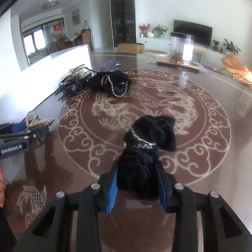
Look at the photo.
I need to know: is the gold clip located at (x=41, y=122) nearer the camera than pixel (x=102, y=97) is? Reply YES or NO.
YES

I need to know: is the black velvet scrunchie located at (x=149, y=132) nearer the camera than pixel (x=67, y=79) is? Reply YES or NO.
YES

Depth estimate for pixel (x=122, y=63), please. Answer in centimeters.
40.5 cm

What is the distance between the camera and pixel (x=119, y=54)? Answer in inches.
20.6 in

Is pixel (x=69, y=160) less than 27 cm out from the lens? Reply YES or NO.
YES

